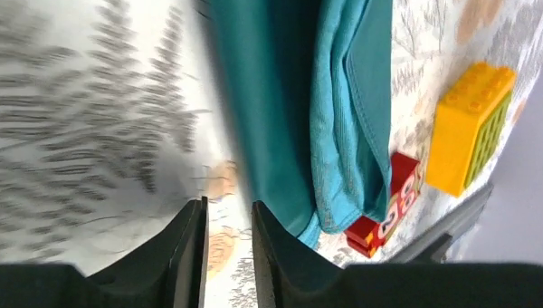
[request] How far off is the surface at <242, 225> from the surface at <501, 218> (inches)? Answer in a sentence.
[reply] I'd say 27.1 inches.
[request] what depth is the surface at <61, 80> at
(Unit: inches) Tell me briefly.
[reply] Around 3.7 inches.
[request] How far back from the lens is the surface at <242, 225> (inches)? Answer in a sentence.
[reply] It's 7.2 inches away.
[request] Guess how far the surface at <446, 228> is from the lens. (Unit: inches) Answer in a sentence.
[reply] The camera is 21.9 inches from the surface at <446, 228>.
